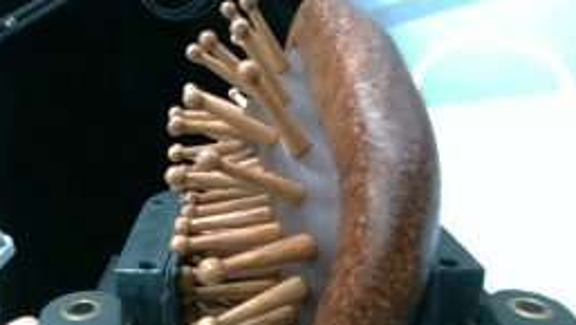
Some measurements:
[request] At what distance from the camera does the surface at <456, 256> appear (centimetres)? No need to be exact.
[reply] 9
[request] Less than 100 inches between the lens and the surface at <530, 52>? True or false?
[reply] True
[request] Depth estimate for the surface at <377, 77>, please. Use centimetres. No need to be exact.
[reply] 8
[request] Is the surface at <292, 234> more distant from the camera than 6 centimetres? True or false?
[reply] True
